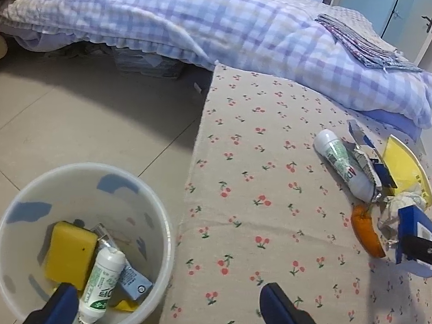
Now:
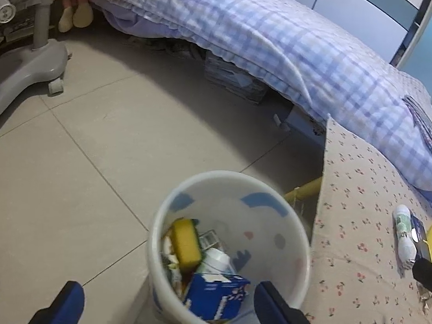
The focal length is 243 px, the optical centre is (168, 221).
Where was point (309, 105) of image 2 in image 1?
[207, 61]
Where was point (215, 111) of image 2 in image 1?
[130, 100]
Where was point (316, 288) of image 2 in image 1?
[184, 271]
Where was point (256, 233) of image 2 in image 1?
[134, 217]
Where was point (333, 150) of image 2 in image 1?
[218, 97]
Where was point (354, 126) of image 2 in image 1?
[259, 64]
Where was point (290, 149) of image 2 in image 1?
hidden
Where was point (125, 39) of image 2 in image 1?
[41, 57]
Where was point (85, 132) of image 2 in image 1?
[9, 160]
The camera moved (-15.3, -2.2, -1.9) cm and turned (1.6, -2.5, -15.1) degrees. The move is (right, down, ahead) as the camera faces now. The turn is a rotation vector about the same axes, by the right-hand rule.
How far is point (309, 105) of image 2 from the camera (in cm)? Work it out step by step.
In image 1: (207, 61)
Lens distortion: too large to triangulate
Depth by eye ≈ 48.2 cm
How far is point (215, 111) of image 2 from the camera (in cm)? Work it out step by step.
In image 1: (130, 100)
Lens distortion: too large to triangulate
Depth by eye ≈ 79.1 cm
